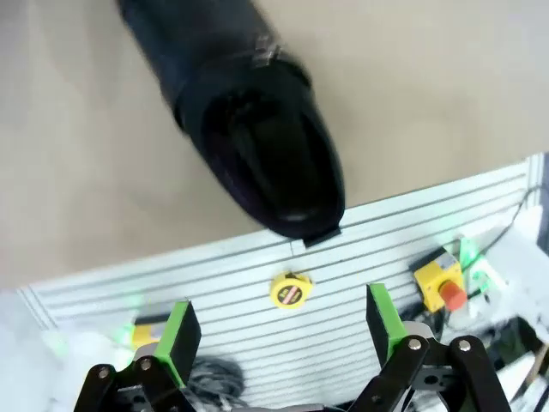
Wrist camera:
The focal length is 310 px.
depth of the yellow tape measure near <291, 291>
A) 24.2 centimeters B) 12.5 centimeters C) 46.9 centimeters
C
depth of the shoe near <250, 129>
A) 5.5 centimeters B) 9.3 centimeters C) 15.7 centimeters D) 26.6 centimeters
C
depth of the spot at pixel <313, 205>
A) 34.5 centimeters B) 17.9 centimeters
B
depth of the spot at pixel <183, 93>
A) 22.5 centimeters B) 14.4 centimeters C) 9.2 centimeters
B
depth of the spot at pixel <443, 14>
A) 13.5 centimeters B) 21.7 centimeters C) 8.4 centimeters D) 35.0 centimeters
B
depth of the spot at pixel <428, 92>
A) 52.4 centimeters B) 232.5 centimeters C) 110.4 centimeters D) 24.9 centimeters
D
